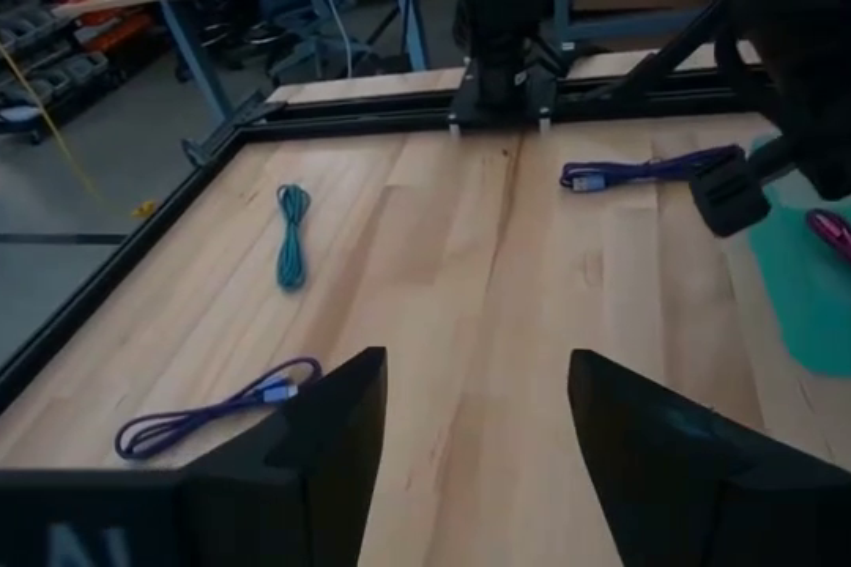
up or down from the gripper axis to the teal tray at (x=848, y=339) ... down
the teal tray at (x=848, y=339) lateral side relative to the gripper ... right
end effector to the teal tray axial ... 6.6 inches
